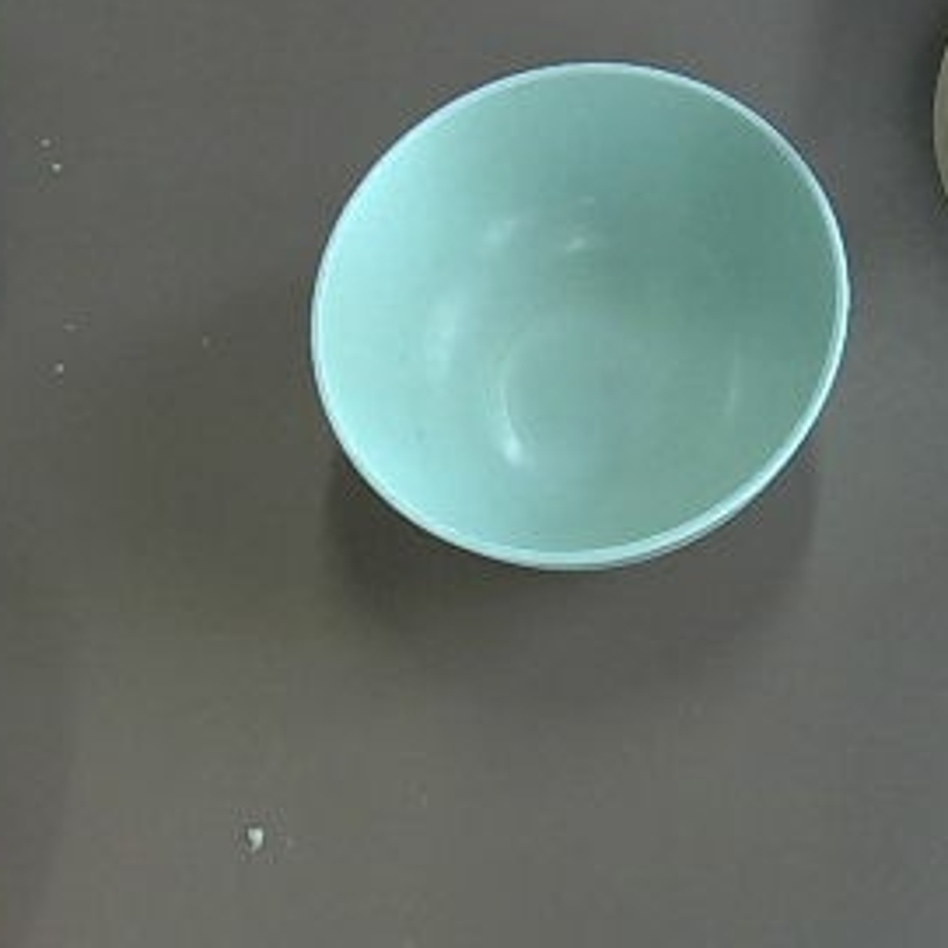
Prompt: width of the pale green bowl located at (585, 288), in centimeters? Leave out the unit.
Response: 13.4

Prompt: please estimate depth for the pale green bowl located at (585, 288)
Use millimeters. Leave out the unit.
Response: 451

